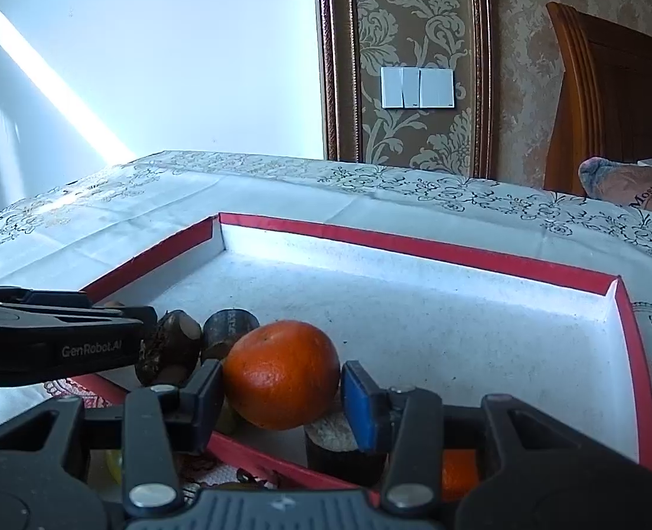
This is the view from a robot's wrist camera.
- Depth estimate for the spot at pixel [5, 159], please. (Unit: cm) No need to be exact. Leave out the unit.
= 81
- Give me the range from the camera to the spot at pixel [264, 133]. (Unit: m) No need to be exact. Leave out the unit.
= 0.93
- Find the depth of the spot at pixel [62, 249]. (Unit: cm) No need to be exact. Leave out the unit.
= 39
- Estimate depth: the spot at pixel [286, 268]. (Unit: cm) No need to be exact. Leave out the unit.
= 34
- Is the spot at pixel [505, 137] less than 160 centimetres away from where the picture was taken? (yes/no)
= Yes.
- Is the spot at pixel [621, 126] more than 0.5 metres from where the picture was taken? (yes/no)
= Yes.
